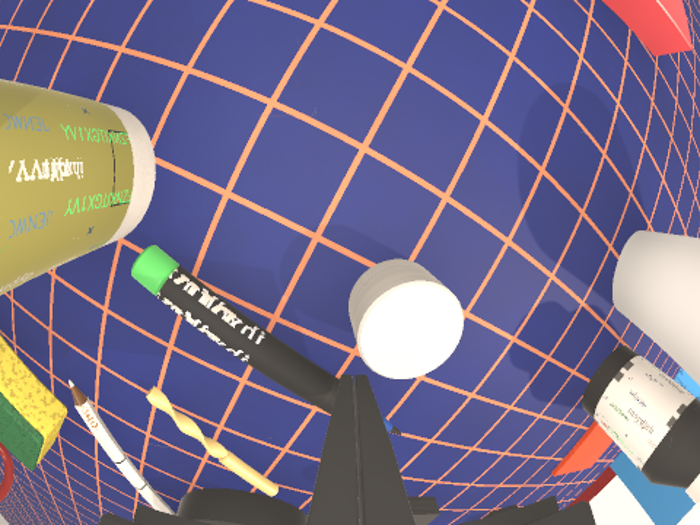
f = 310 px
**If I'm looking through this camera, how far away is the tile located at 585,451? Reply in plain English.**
Somewhere near 175 mm.

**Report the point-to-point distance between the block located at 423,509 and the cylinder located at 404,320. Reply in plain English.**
Estimated: 155 mm.

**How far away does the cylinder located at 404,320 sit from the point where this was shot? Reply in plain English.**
I'd say 88 mm.

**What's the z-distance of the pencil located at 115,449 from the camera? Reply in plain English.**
I'd say 115 mm.

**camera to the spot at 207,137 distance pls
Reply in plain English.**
I'd say 88 mm.

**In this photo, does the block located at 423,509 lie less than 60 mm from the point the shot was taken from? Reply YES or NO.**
NO

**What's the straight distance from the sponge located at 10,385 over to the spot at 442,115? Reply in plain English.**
Roughly 248 mm in a straight line.

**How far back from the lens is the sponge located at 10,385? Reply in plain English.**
Roughly 82 mm from the viewpoint.

